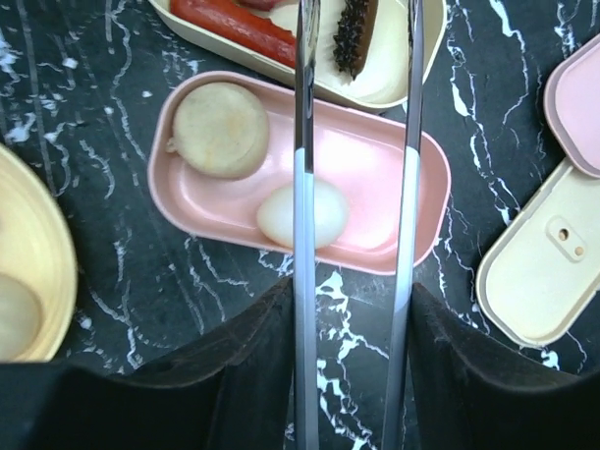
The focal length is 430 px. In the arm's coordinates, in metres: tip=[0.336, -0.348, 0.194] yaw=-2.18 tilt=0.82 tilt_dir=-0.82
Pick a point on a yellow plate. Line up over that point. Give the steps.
Yellow plate: pixel (27, 243)
Where the gripper would land: (301, 245)
Offset right in the picture ≈ -0.177 m
Offset up in the picture ≈ 0.004 m
Picture right, in the arm's axes = (cos(yaw), sin(yaw)) = (cos(-2.18), sin(-2.18)) = (-0.572, -0.820)
Picture up, in the arm's axes = (-sin(yaw), cos(yaw)) = (0.820, -0.572)
Move = offset right × picture right + offset up × picture up = -0.177 × (-0.572, -0.820) + 0.004 × (0.820, -0.572) = (0.105, 0.143) m
New position = tip + move = (0.336, -0.348) + (0.105, 0.143) = (0.441, -0.205) m
Length of the move = √(0.105² + 0.143²) = 0.177 m
Lined up to begin with (within 0.02 m)? 0.177 ≥ 0.02, so no
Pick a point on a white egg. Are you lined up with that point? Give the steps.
White egg: pixel (274, 216)
Where the gripper would land: (301, 245)
Offset right in the picture ≈ -0.021 m
Offset up in the picture ≈ 0.023 m
Picture right, in the arm's axes = (cos(yaw), sin(yaw)) = (cos(-2.18), sin(-2.18)) = (-0.572, -0.820)
Picture up, in the arm's axes = (-sin(yaw), cos(yaw)) = (0.820, -0.572)
Move = offset right × picture right + offset up × picture up = -0.021 × (-0.572, -0.820) + 0.023 × (0.820, -0.572) = (0.031, 0.004) m
New position = tip + move = (0.336, -0.348) + (0.031, 0.004) = (0.367, -0.344) m
Length of the move = √(0.031² + 0.004²) = 0.031 m
Lined up (within 0.02 m)? 0.031 ≥ 0.02, so no
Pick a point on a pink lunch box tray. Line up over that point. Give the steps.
Pink lunch box tray: pixel (207, 205)
Where the gripper would land: (301, 245)
Offset right in the picture ≈ -0.065 m
Offset up in the picture ≈ 0.029 m
Picture right, in the arm's axes = (cos(yaw), sin(yaw)) = (cos(-2.18), sin(-2.18)) = (-0.572, -0.820)
Picture up, in the arm's axes = (-sin(yaw), cos(yaw)) = (0.820, -0.572)
Move = offset right × picture right + offset up × picture up = -0.065 × (-0.572, -0.820) + 0.029 × (0.820, -0.572) = (0.061, 0.037) m
New position = tip + move = (0.336, -0.348) + (0.061, 0.037) = (0.397, -0.311) m
Length of the move = √(0.061² + 0.037²) = 0.071 m
Lined up to begin with (within 0.02 m)? 0.071 ≥ 0.02, so no
